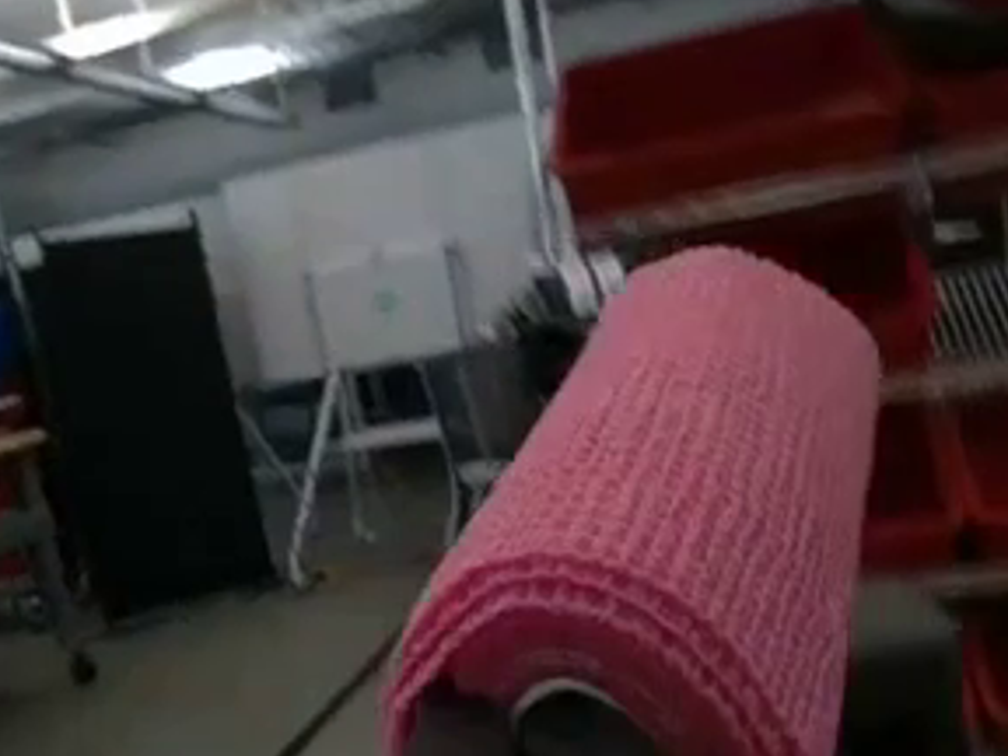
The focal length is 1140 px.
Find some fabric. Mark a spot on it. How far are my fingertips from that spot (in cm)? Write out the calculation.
Where the fingertips would meet: pixel (514, 740), depth ≈ 11.0 cm
Fabric: pixel (649, 568), depth ≈ 9.9 cm
Ahead = object depth − fingertip depth = 9.9 − 11.0 = -1.1 cm
Right of the fingertips ≈ 1.1 cm
Down from the fingertips ≈ -1.7 cm
Total distance = √(ahead² + right² + down²) = √((-1.1)² + 1.1² + (-1.7)²) = 2.3 cm
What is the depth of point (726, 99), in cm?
183.4
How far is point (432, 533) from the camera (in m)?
5.320
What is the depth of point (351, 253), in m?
4.970
